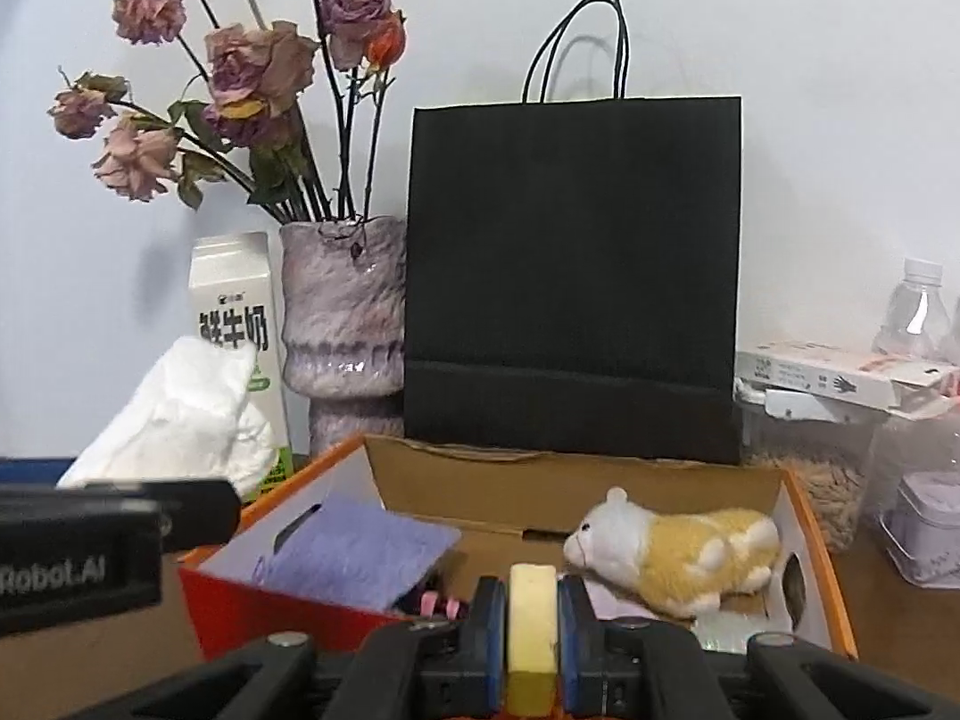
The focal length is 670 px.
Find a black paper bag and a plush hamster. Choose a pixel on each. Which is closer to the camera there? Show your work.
Black paper bag: at (572, 274), depth ≈ 45.8 cm
Plush hamster: at (684, 550), depth ≈ 37.4 cm
Depths: 37.4 < 45.8
Closer to the camera: plush hamster
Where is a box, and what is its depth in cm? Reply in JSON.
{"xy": [815, 552], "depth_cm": 33.2}
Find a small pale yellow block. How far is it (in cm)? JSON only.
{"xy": [533, 625], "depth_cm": 10.9}
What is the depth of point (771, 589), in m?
0.40
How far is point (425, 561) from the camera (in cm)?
38.7
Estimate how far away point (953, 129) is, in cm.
42.7
